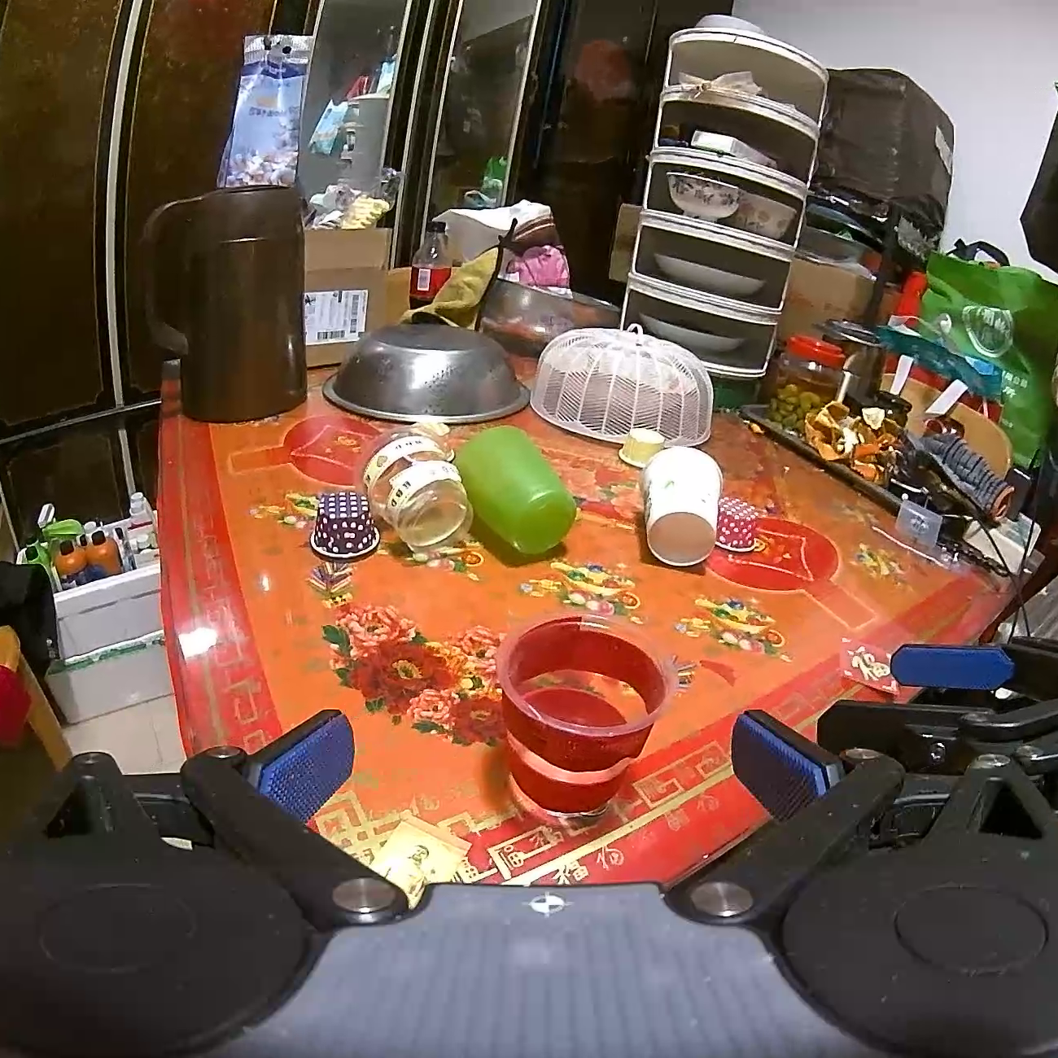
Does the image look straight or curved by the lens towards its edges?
It looks curved, as if taken through a wide-angle lens.
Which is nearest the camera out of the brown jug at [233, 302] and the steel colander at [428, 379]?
the brown jug
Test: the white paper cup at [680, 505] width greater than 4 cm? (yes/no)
yes
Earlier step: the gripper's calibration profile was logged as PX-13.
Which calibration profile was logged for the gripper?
The gripper's calibration profile was logged as PX-13.
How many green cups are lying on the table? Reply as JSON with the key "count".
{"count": 1}
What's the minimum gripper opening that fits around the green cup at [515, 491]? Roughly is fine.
7 cm
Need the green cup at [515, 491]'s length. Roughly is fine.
10 cm
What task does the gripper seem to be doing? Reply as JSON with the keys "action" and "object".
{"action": "reaching to grasp", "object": "red cup"}
